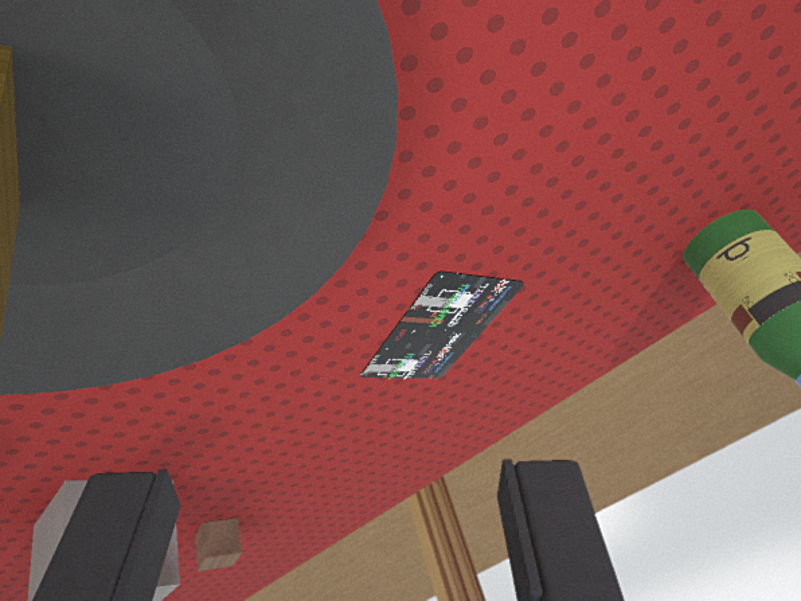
if the hand moves 30 centimeters straight ahead, does it still fall short of the card seen at x=441, y=326
Write 1 for yes and 0 for no.
0
Which is nearer the gripper, the bottle seen at x=768, y=296 or the cube seen at x=218, y=543?
the bottle
Which is closest to the gripper fingers — the spot at pixel x=725, y=102 or the plate seen at x=179, y=152?
the plate seen at x=179, y=152
